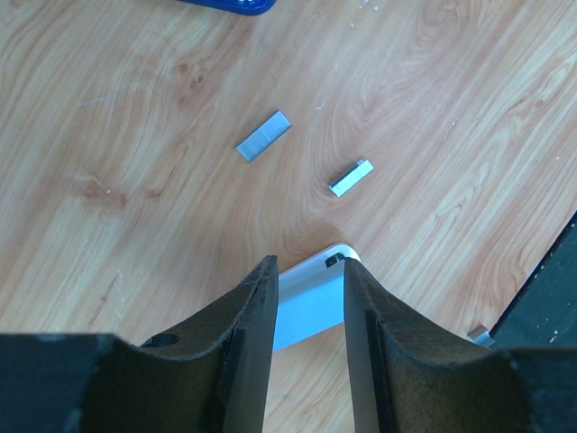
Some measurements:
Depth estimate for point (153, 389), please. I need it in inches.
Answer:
1.6 in
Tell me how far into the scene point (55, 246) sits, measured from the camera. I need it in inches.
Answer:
9.9 in
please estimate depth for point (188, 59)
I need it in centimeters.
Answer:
23.5 cm
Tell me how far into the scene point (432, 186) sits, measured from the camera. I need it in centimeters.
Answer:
26.0 cm
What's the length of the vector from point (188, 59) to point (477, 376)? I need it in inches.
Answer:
9.4 in
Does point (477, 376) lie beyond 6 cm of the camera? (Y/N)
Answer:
N
